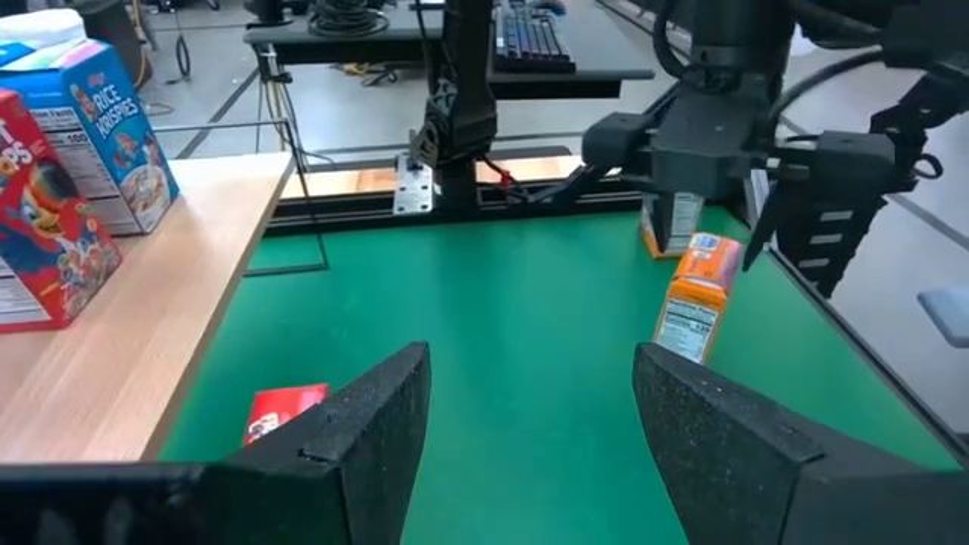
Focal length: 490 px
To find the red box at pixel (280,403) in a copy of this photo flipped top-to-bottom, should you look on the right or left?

left

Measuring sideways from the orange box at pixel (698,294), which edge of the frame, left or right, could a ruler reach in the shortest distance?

right

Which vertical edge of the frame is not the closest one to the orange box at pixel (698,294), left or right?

left

